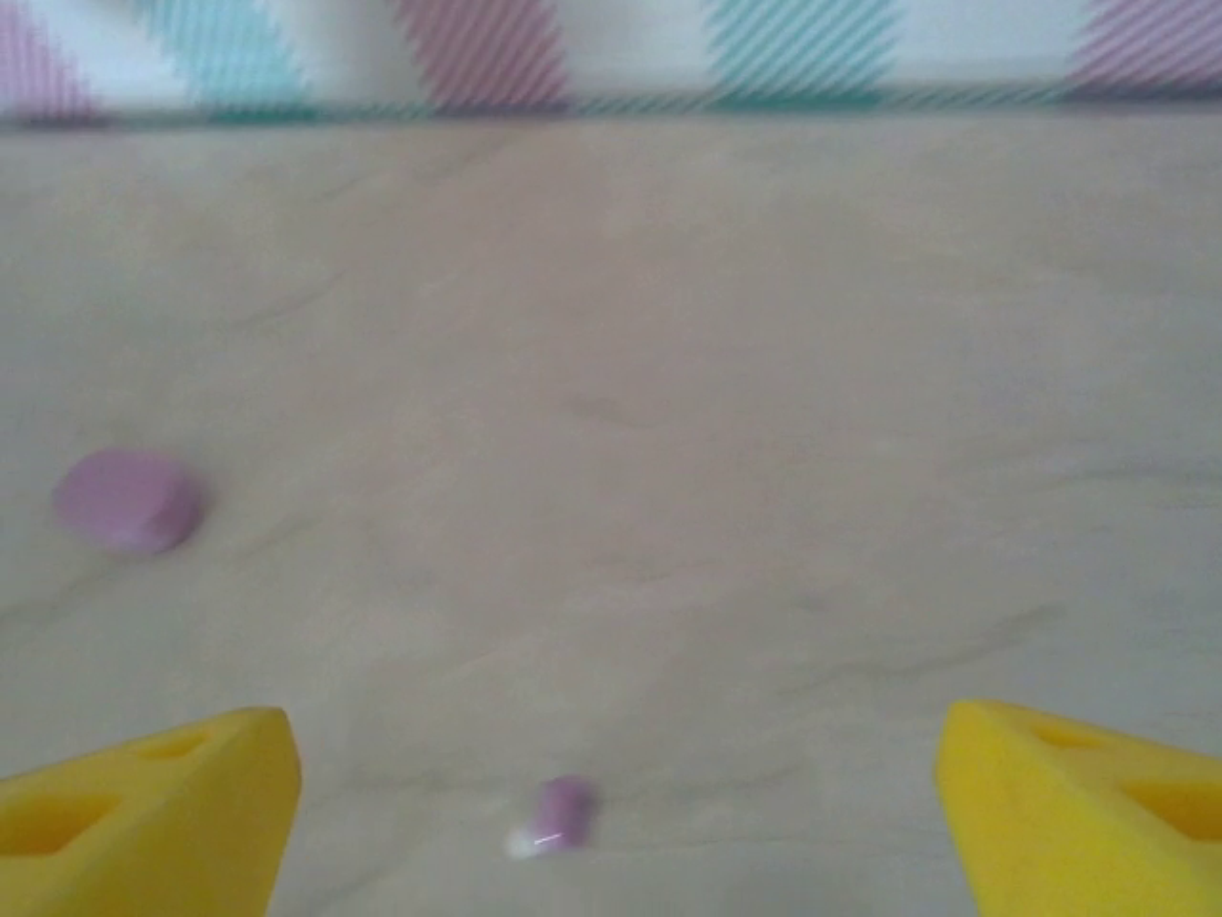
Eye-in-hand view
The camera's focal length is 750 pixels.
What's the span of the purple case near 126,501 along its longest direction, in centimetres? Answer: I make the purple case near 126,501 about 6.1cm.
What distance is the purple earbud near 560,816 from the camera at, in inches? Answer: It's roughly 9.2in from the lens.
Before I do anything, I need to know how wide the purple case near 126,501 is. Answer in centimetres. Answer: 4.4cm
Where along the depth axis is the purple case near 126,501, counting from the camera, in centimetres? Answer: Its depth is about 31.4cm.
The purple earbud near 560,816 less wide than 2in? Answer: yes
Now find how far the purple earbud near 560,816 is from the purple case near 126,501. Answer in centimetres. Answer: My estimate is 22.5cm.
